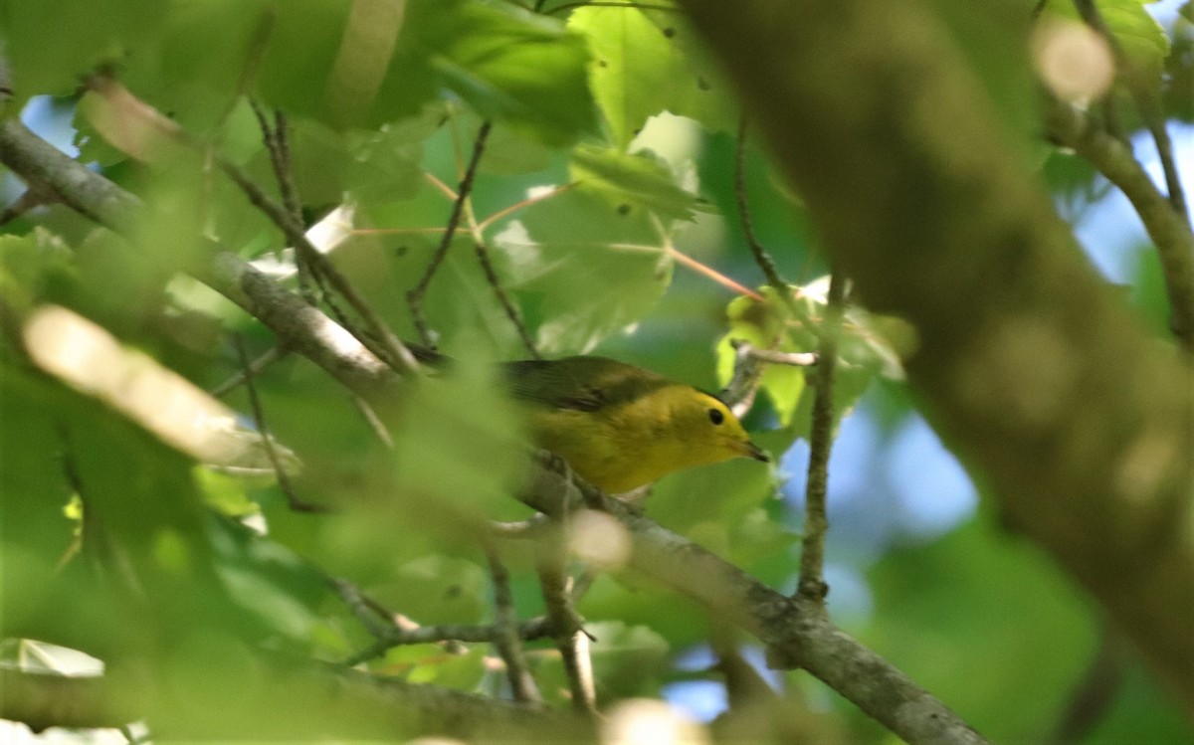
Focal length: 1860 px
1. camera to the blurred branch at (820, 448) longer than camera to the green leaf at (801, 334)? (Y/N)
N
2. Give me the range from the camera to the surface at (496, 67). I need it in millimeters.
Around 470 millimeters
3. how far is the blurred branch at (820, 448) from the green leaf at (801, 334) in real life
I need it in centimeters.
Around 11.9 centimeters
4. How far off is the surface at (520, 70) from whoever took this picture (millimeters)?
Around 470 millimeters
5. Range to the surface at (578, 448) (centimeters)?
Around 87.9 centimeters
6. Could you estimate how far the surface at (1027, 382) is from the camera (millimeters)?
Around 353 millimeters
